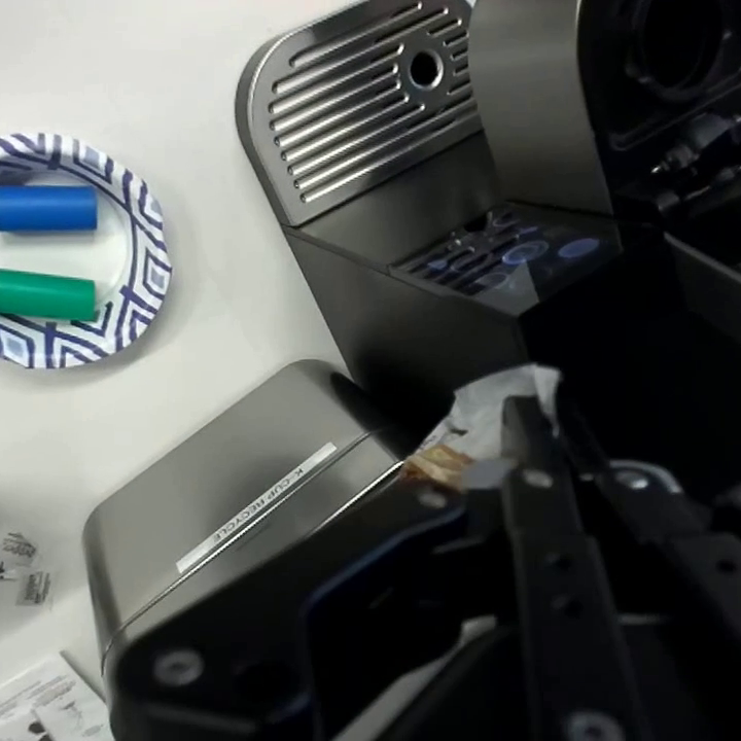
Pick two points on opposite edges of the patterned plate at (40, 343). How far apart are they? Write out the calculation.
Actual size ≈ 14.9 cm
Edges: (18, 134), (61, 366)
Size in the image = √((61 − 18)² + (366 − 134)²) = 236 px
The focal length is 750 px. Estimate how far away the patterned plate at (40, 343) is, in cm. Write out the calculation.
Depth = focal length × actual size / size in the image = 750 × 14.9 / 236 = 47.4 cm
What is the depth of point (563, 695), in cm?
7.2
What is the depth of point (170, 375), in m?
0.576
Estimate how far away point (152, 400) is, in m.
0.576
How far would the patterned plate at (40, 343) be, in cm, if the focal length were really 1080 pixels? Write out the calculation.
Depth = focal length × actual size / size in the image = 1080 × 14.9 / 236 = 68.2 cm
